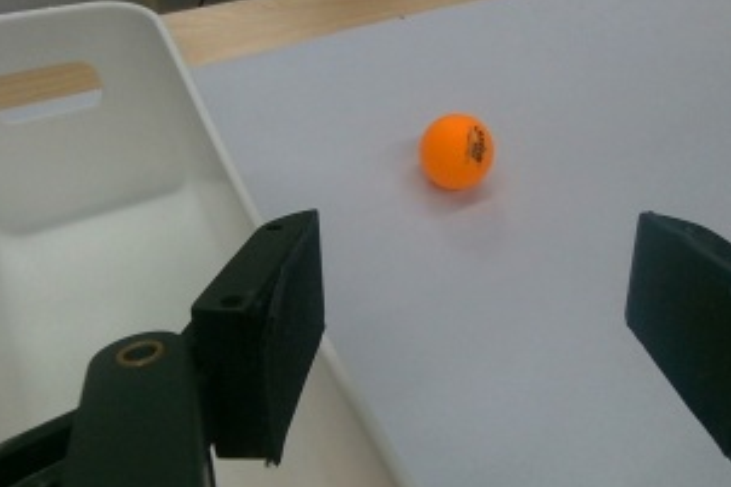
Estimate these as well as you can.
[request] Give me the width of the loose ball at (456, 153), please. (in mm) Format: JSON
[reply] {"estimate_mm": 38}
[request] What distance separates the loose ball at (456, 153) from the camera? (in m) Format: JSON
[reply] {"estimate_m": 0.269}
